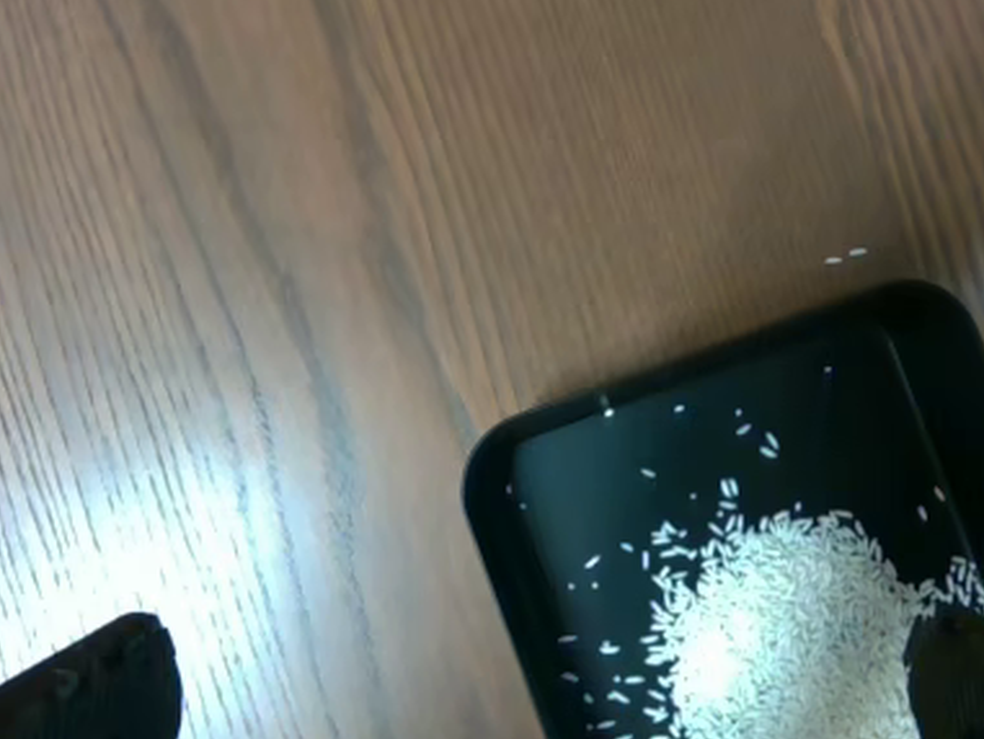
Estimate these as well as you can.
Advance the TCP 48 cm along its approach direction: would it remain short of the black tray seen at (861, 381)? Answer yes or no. no
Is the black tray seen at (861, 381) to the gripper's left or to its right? right
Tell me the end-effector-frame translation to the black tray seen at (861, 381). 12.5 cm right / 7.7 cm down / 21.6 cm forward
